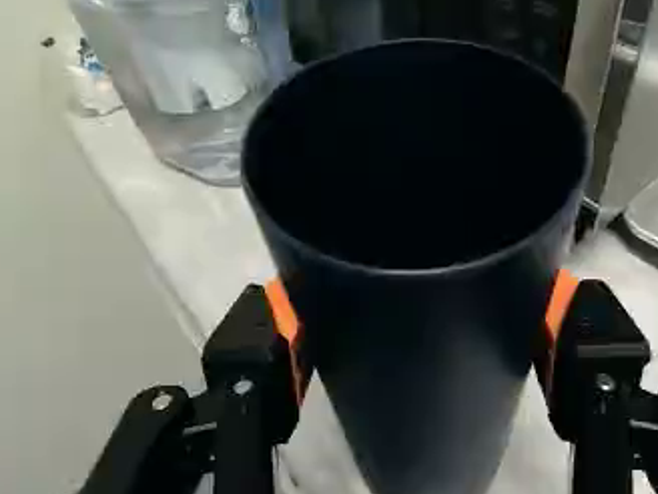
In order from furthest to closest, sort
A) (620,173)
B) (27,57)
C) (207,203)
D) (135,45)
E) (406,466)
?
(27,57), (207,203), (135,45), (620,173), (406,466)

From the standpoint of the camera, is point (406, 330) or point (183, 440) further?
point (183, 440)

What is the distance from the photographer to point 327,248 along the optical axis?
0.160 m

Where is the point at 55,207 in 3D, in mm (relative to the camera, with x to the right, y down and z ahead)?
(-380, -61, 758)

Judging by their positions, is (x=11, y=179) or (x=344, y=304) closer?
(x=344, y=304)

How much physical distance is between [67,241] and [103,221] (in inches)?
2.11

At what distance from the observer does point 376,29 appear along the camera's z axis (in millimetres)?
329

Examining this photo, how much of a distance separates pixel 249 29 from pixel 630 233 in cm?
32.8

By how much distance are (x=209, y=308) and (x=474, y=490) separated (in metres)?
0.231

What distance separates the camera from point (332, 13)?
368 millimetres

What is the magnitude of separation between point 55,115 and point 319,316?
687mm

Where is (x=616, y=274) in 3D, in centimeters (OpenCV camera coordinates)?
(20.1, 2.1, 31.1)

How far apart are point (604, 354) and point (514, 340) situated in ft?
0.088

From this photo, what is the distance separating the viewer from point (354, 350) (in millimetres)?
112

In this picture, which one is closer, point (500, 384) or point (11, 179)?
point (500, 384)

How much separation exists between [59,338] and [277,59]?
2.277ft

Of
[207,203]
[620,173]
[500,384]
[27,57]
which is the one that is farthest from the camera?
[27,57]

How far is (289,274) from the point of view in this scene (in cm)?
10.6

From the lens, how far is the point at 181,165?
46.1 centimetres

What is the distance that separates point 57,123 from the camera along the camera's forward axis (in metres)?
0.687

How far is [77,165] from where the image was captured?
0.737 m

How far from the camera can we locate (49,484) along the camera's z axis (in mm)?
1055

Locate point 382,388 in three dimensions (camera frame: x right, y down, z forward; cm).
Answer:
(1.3, 3.4, 12.1)
